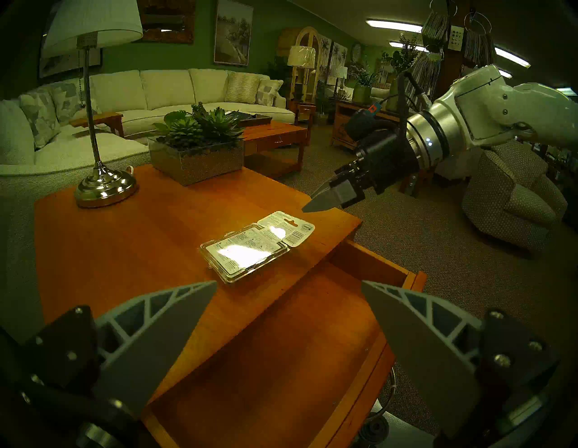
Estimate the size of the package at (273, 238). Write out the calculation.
Real size ~ 17.5 cm
Edge pixels: (209, 266), (309, 223)
Apparent size = sqrt((309 - 209)**2 + (266 - 223)**2) = 109 px
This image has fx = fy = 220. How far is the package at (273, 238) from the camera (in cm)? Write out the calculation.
Distance from the camera = focal length * real size / apparent size = 220 * 17.5 / 109 = 35.3 cm
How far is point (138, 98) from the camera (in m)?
2.141
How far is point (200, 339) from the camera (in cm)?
23.6
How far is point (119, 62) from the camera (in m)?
2.003
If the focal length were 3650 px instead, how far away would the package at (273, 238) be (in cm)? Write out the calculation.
Distance from the camera = focal length * real size / apparent size = 3650 * 17.5 / 109 = 586.0 cm
